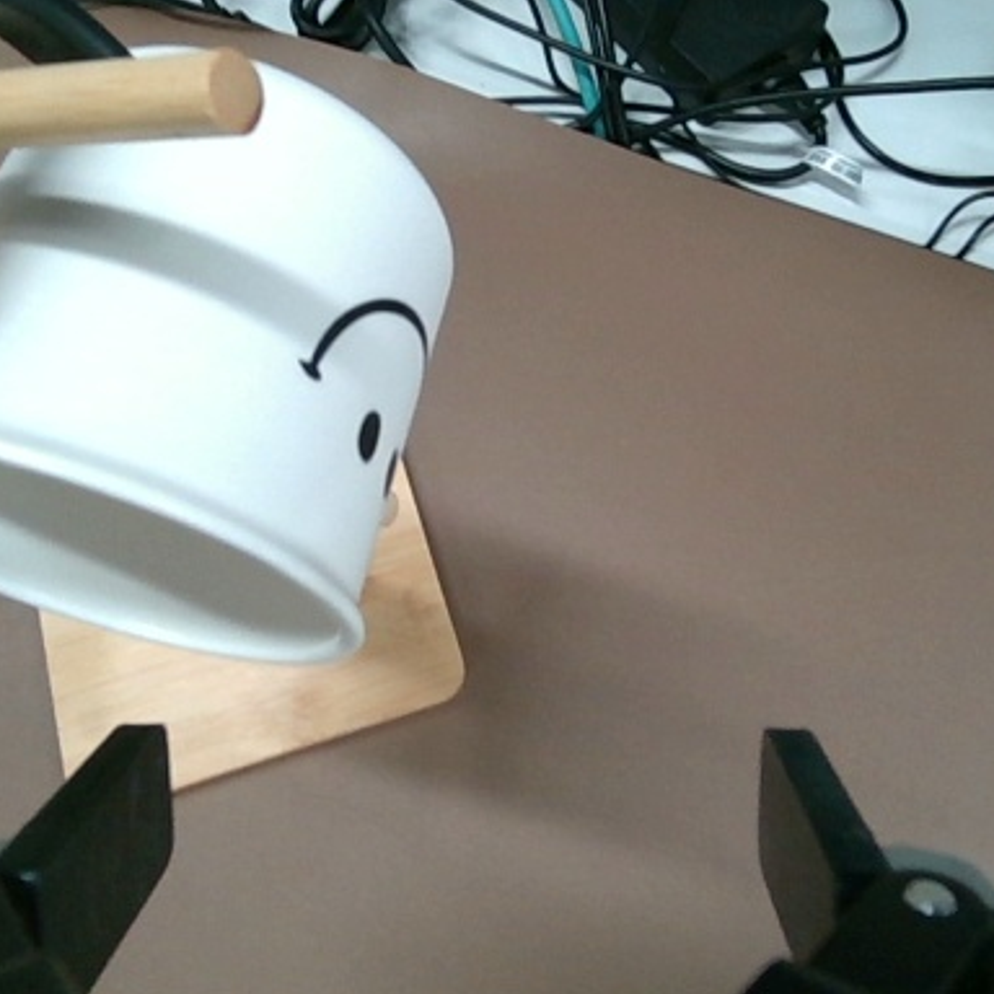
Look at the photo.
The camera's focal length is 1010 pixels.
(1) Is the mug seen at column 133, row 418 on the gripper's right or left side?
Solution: Left.
